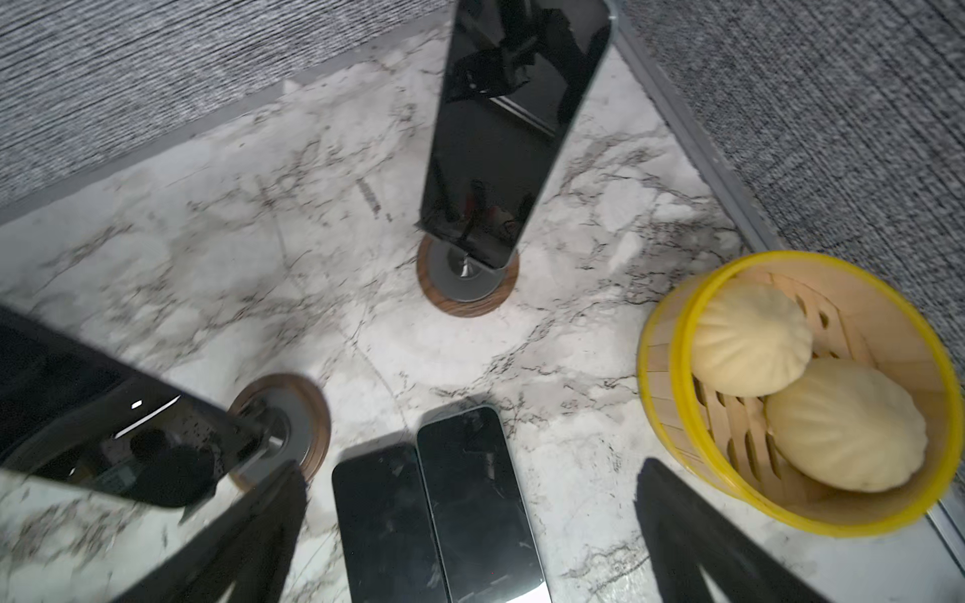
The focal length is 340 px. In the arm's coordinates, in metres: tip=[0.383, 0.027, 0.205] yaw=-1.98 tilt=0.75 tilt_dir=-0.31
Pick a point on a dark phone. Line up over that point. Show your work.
Dark phone: at (487, 547)
Going straight down, the gripper lands at: (484, 424)
Error right in the image ≈ 0.001 m
Error up in the image ≈ -0.080 m
Image right, in the arm's axes = (cos(yaw), sin(yaw)) = (cos(-1.98), sin(-1.98)) = (-0.398, -0.917)
Image up, in the arm's axes = (-sin(yaw), cos(yaw)) = (0.917, -0.398)
Move = error right · image right + error up · image up = 0.001 · (-0.398, -0.917) + (-0.080) · (0.917, -0.398) = (-0.074, 0.031) m
Target = tip + move = (0.383, 0.027) + (-0.074, 0.031) = (0.309, 0.058) m
Distance to move = √((-0.074)² + 0.031²) = 0.080 m
Lined up already (within 0.02 m)? 0.080 ≥ 0.02, so no
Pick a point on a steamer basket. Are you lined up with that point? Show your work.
Steamer basket: at (866, 325)
Going straight down, the gripper lands at: (484, 424)
Error right in the image ≈ 0.270 m
Error up in the image ≈ 0.065 m
Image right, in the arm's axes = (cos(yaw), sin(yaw)) = (cos(-1.98), sin(-1.98)) = (-0.398, -0.917)
Image up, in the arm's axes = (-sin(yaw), cos(yaw)) = (0.917, -0.398)
Move = error right · image right + error up · image up = 0.270 · (-0.398, -0.917) + 0.065 · (0.917, -0.398) = (-0.048, -0.273) m
Target = tip + move = (0.383, 0.027) + (-0.048, -0.273) = (0.335, -0.246) m
Distance to move = √((-0.048)² + (-0.273)²) = 0.277 m
Lined up (within 0.02 m)? 0.277 ≥ 0.02, so no
